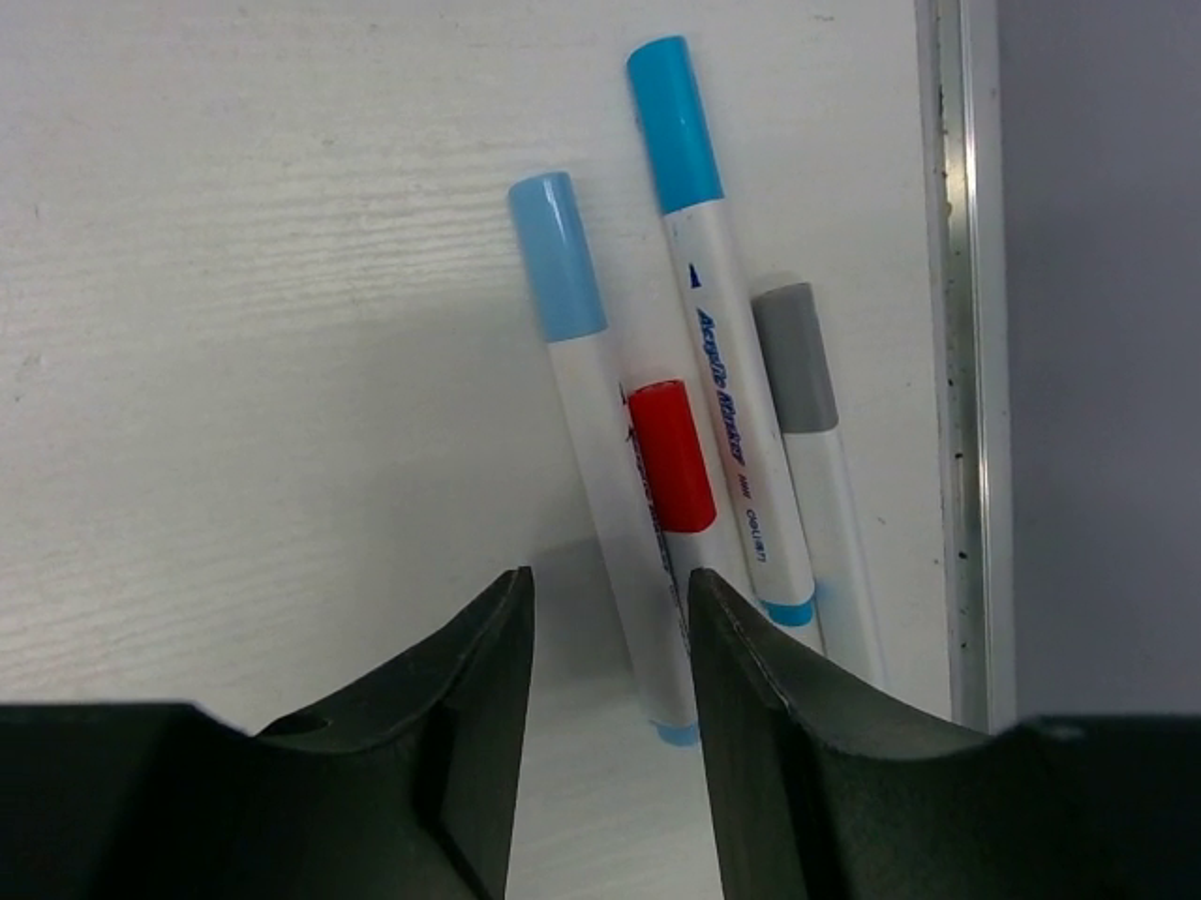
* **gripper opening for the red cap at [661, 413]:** 12 millimetres
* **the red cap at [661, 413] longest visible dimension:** 31 millimetres
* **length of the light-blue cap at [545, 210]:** 30 millimetres
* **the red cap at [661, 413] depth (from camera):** 147 millimetres
